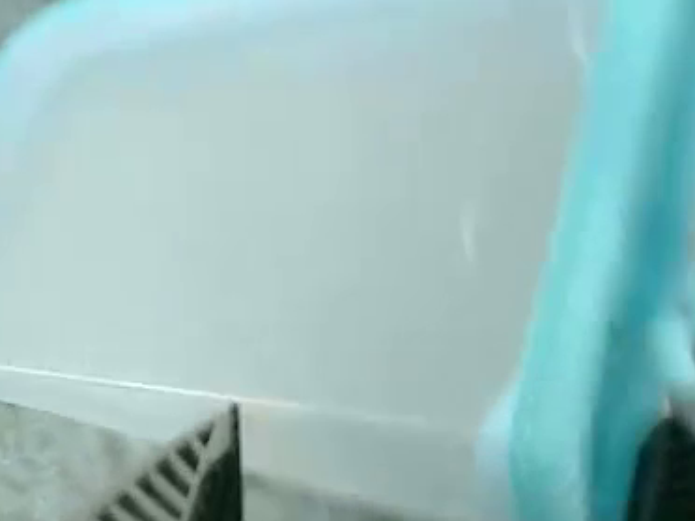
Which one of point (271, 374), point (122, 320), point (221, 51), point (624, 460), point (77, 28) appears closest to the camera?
point (624, 460)

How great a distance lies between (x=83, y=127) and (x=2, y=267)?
46mm

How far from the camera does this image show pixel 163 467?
0.108 meters

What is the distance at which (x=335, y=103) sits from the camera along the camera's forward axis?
8.06 inches

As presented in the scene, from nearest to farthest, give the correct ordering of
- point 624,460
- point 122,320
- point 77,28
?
point 624,460, point 122,320, point 77,28

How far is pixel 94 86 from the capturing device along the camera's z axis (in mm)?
248

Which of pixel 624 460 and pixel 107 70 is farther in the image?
pixel 107 70

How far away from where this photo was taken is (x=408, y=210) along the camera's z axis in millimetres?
185

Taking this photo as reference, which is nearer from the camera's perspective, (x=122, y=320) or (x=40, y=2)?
(x=122, y=320)

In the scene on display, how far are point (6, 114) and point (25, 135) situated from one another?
1.6 cm

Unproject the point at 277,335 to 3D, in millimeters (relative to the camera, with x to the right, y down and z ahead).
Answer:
(-16, 17, 186)

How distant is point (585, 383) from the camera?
0.364ft

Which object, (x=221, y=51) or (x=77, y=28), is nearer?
(x=221, y=51)

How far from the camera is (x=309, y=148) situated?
20.4cm

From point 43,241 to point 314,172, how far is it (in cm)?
8.3

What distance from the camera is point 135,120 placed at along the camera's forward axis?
0.234m

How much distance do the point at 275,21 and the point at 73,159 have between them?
70mm

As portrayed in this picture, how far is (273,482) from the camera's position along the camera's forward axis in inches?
8.15

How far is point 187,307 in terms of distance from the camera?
7.88 inches

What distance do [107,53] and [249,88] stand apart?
2.37 inches

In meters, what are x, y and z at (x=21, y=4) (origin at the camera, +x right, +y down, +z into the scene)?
(-0.112, -0.088, 0.292)

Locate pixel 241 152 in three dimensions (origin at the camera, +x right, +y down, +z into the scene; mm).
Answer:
(-27, -27, 212)
